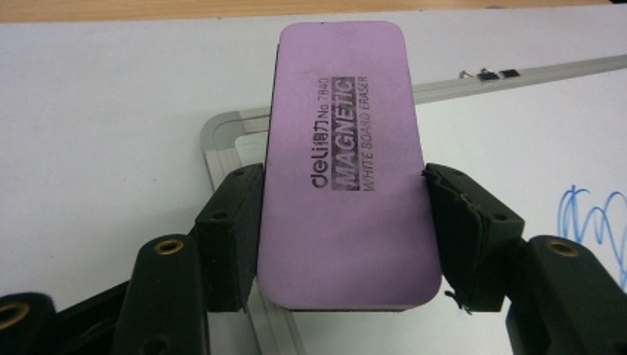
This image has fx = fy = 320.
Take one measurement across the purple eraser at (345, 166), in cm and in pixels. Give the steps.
Real size ≈ 4.5 cm
Opposite edges: (266, 166), (423, 166)
Size in the image = 423 - 266 = 157 px
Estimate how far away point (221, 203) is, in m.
0.075
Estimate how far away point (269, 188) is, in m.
0.090
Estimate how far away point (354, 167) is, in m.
0.091
